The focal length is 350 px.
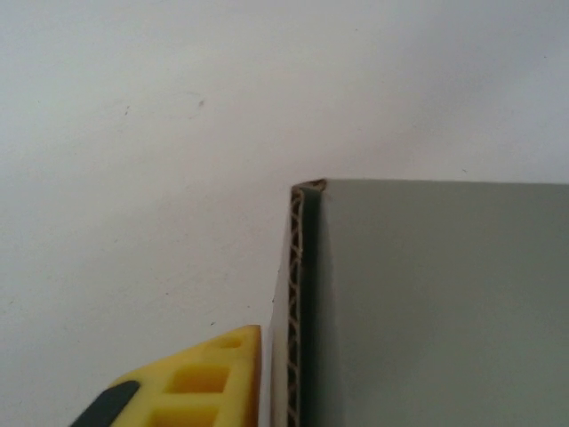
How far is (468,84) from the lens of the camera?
0.678ft

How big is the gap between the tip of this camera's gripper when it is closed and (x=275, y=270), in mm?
54

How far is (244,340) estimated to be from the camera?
0.081 m

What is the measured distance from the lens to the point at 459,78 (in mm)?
209

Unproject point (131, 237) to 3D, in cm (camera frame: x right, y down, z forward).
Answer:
(-6.5, 1.1, 15.0)

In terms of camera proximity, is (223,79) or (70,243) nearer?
(70,243)

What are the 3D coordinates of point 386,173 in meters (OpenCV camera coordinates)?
(0.052, -0.020, 0.172)

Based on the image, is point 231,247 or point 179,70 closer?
point 231,247

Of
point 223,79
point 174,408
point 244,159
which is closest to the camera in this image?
point 174,408

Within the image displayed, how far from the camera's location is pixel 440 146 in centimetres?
18.3

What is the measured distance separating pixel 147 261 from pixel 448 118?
17.2 centimetres

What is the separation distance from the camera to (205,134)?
7.02 inches

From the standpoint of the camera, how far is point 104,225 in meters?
0.152

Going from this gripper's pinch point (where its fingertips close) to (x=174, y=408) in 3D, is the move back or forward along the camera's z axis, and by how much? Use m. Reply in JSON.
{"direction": "back", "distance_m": 0.035}

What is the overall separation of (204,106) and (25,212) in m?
0.098

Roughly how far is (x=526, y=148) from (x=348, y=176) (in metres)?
0.102

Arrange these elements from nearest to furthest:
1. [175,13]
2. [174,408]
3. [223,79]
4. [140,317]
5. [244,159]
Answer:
[174,408] → [140,317] → [244,159] → [223,79] → [175,13]

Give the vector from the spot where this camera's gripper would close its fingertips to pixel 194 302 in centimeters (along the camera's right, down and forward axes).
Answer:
(-3.6, 0.0, 4.5)

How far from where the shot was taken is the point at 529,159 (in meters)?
0.181

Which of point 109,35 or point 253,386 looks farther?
point 109,35

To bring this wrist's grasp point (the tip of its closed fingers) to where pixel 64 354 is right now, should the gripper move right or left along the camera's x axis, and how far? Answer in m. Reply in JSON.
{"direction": "left", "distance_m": 0.081}

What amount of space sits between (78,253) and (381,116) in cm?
16.3

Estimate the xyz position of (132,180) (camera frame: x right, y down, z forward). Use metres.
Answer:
(-0.070, -0.016, 0.164)

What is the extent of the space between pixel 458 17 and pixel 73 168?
26.0 centimetres

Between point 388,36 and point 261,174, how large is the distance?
0.137 m

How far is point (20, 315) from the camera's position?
0.132 metres

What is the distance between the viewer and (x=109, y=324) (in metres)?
0.132
